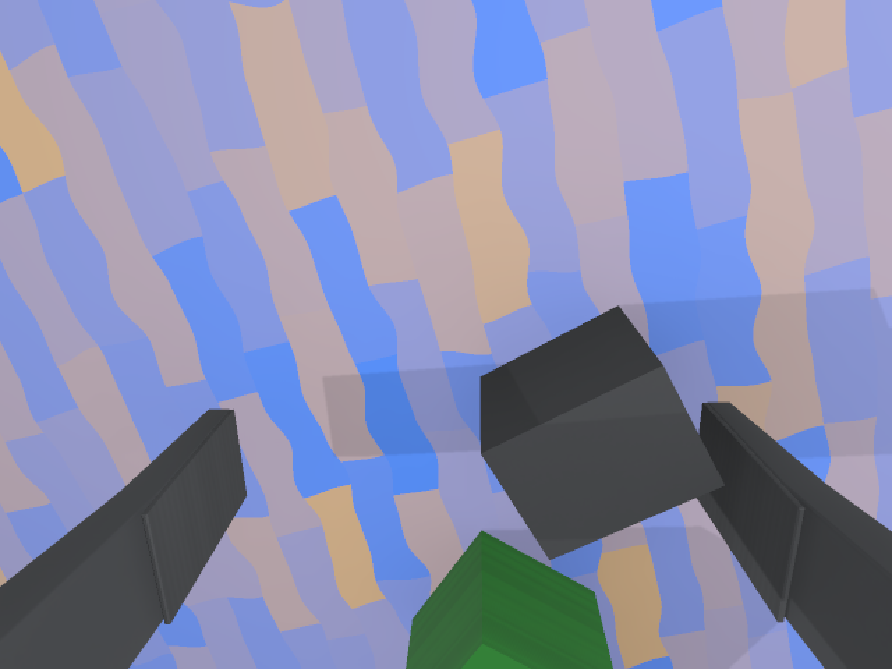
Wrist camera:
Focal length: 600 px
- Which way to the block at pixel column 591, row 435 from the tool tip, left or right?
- Right
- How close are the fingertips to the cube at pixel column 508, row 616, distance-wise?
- 0.034 metres
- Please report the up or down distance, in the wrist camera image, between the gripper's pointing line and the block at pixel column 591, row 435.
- Up 0.014 metres
